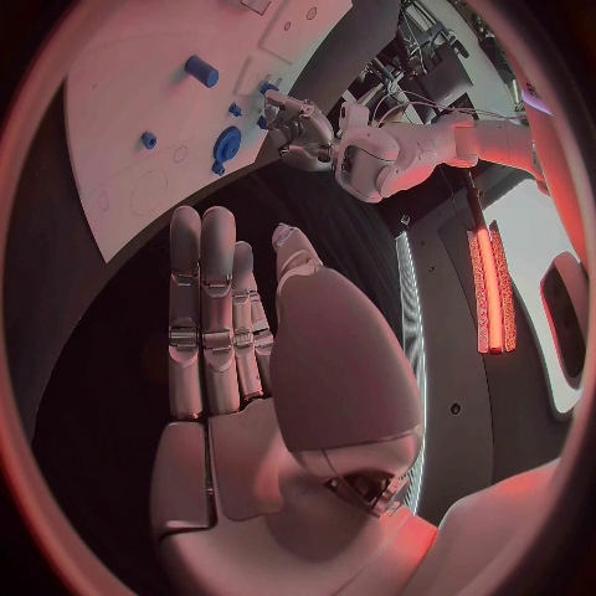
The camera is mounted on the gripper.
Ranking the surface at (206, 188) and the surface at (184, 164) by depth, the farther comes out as the surface at (206, 188).
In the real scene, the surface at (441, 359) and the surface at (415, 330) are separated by 40.7 centimetres, point to point.
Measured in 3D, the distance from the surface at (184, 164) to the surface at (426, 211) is 350.4 centimetres.
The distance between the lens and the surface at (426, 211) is 231.0 centimetres.
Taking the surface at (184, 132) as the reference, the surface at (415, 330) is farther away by 131.3 centimetres.
